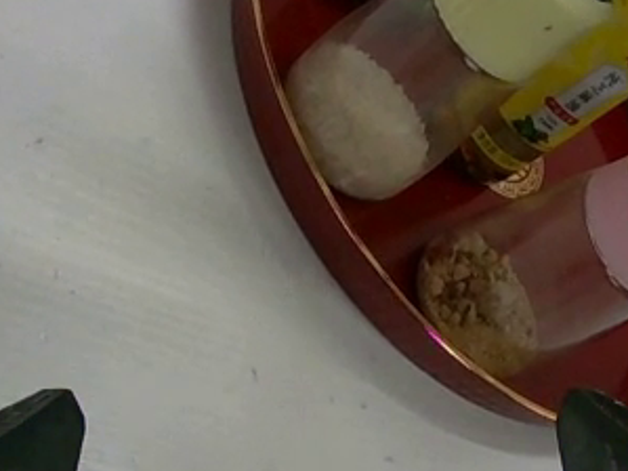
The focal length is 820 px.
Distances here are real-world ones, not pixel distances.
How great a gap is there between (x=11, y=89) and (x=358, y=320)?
135 millimetres

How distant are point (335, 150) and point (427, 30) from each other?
0.055 metres

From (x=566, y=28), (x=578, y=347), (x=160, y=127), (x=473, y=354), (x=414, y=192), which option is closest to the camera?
(x=566, y=28)

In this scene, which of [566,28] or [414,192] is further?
[414,192]

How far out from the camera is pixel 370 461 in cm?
26.8

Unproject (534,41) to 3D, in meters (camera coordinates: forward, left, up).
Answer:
(0.246, -0.065, 0.057)

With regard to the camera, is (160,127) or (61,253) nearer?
(61,253)

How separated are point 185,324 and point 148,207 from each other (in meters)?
0.039

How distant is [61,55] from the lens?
262 mm

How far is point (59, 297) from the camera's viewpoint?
0.744 feet

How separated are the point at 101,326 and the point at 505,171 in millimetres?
200

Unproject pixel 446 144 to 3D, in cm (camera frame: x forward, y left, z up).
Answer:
(28.9, -4.7, 3.1)

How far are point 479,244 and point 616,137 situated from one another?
214 millimetres

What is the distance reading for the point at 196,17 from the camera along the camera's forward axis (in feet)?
1.004

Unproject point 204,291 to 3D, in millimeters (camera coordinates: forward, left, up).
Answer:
(257, 34, -18)

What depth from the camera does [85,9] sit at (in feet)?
0.904

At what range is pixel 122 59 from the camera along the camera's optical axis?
0.276 meters

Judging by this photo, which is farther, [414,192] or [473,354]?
[414,192]

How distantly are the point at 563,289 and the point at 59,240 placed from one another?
161 mm

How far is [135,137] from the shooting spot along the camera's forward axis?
26.6 centimetres

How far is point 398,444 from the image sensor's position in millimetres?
278

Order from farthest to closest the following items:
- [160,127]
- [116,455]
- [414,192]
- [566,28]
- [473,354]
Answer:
[414,192] → [473,354] → [160,127] → [566,28] → [116,455]

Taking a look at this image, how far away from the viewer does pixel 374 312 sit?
287mm
